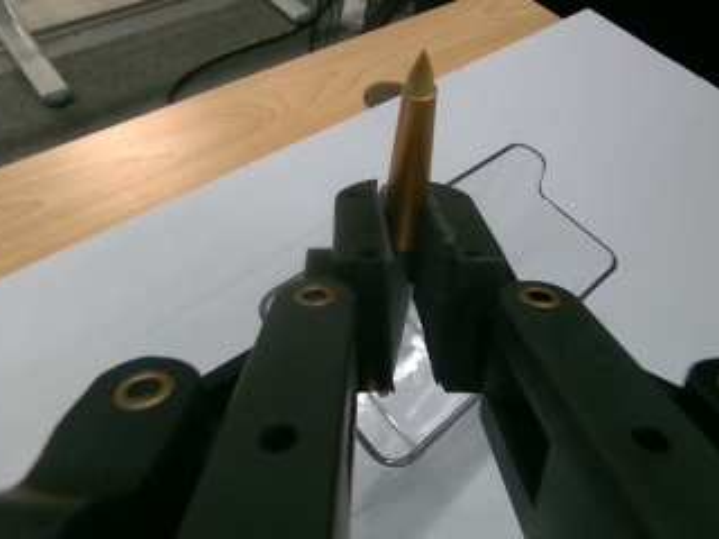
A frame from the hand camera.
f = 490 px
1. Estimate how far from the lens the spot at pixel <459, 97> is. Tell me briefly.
Estimated at 0.370 m.
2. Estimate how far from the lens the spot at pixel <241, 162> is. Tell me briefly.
Estimated at 0.337 m.
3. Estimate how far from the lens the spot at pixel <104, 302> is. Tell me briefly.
Estimated at 0.247 m.
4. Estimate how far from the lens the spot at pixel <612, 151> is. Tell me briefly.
Estimated at 0.356 m.
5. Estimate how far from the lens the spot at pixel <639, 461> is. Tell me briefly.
Estimated at 0.050 m.
